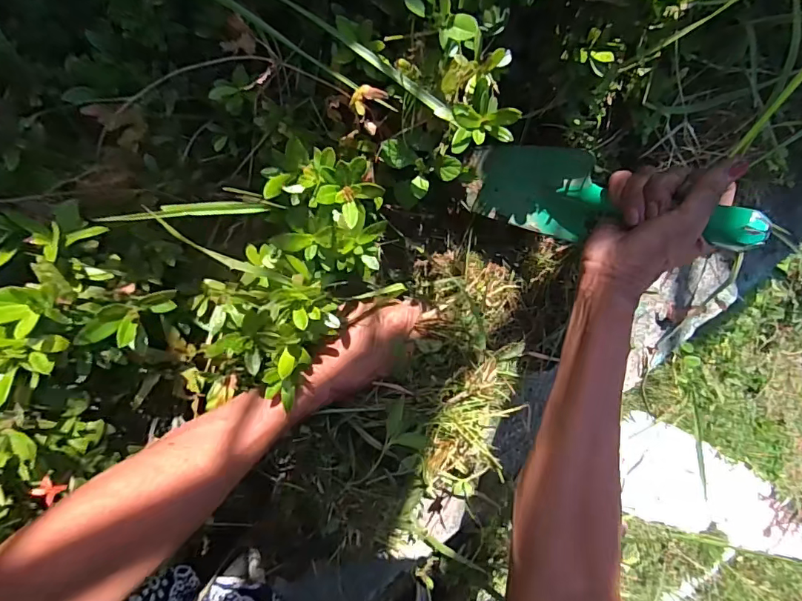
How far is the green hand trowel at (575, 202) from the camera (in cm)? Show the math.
Edges: (470, 194), (769, 219)
True size ≈ 23.0 cm
Size in the image = √((769 - 470)² + (219 - 194)²) = 300 px
Focal length ≈ 460 px
Distance from the camera = focal length · true size / size in the image = 460 · 23.0 / 300 = 35.3 cm
